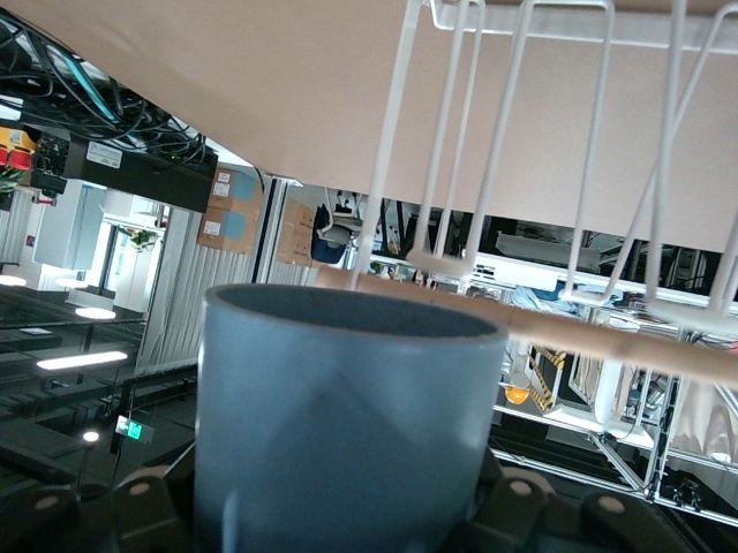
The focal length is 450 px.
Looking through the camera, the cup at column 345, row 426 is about 9.2 centimetres away.
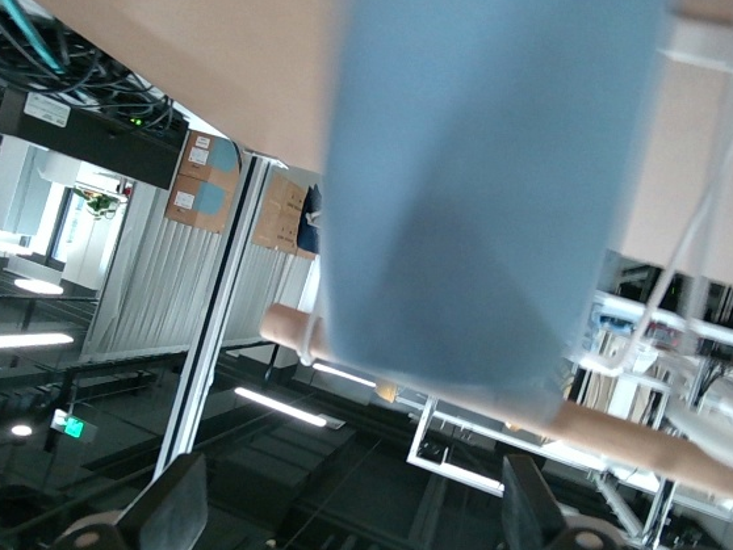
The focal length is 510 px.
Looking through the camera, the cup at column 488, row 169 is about 12.1 centimetres away.
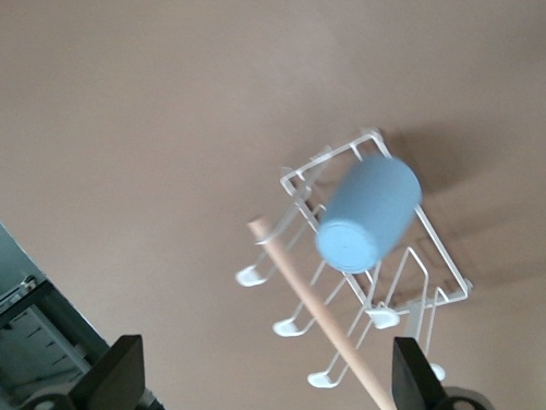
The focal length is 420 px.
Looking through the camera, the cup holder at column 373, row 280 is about 53.2 centimetres away.
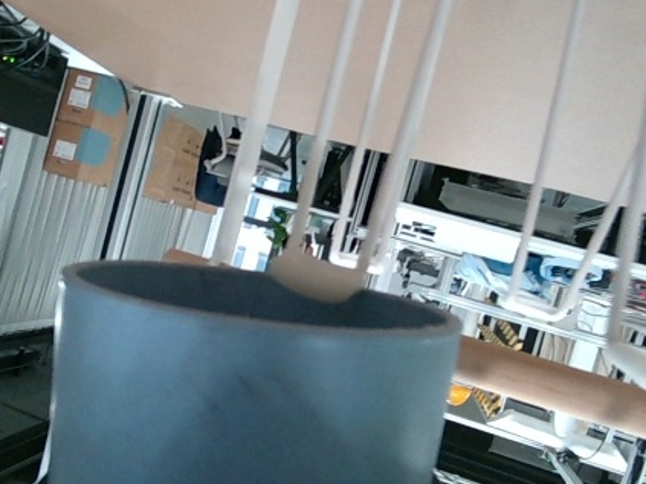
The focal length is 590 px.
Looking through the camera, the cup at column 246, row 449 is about 9.2 centimetres away.
